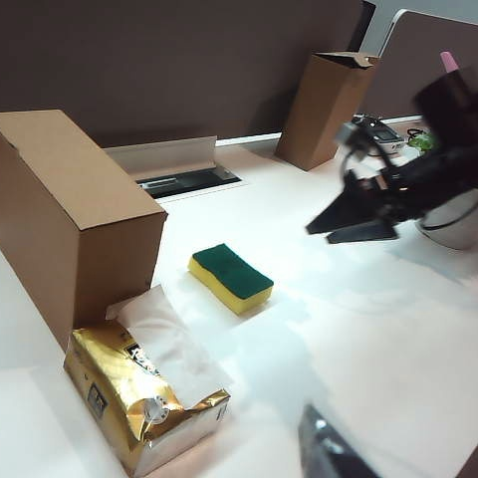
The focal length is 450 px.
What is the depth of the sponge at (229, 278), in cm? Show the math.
Physical span ≈ 11.1 cm
Opposite edges: (197, 252), (260, 302)
Span in pixels = √((260 − 197)² + (302 − 252)²) = 80 px
Depth = focal length × physical span / span in pixels = 450 × 11.1 / 80 = 62.4 cm
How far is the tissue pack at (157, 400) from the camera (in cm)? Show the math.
Physical span ≈ 13.7 cm
Opposite edges: (110, 321), (186, 448)
Span in pixels = √((186 − 110)² + (448 − 321)²) = 148 px
Depth = focal length × physical span / span in pixels = 450 × 13.7 / 148 = 41.7 cm
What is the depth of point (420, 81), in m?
1.51
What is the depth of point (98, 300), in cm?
44.2
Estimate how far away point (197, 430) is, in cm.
41.4
